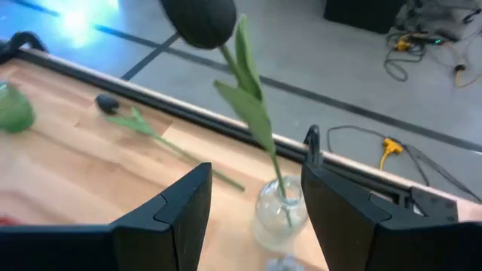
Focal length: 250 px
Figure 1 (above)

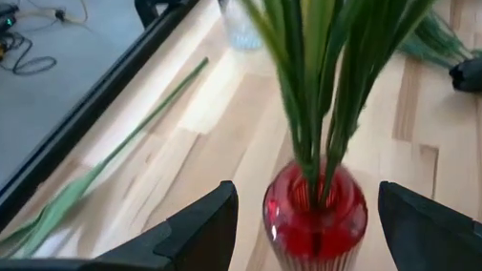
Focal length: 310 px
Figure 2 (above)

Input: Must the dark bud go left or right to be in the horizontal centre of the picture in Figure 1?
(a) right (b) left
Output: a
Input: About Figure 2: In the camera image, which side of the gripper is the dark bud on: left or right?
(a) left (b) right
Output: b
